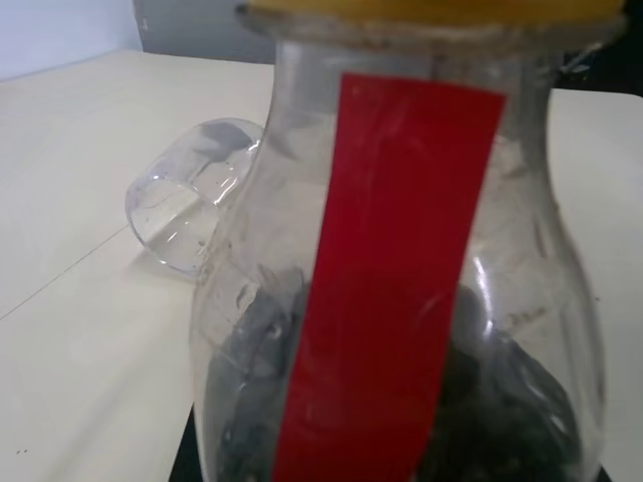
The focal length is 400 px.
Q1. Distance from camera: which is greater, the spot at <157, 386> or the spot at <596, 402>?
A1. That's the spot at <157, 386>.

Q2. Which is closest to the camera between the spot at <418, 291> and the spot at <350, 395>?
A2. Pretty sure it's the spot at <350, 395>.

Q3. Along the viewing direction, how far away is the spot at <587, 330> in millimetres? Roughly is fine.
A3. 126 mm or so.

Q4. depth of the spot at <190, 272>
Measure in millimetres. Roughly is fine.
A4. The depth is 218 mm.

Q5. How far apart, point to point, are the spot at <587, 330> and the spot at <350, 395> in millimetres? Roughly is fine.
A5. 90 mm or so.

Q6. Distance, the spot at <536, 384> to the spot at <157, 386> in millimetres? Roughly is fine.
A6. 139 mm or so.

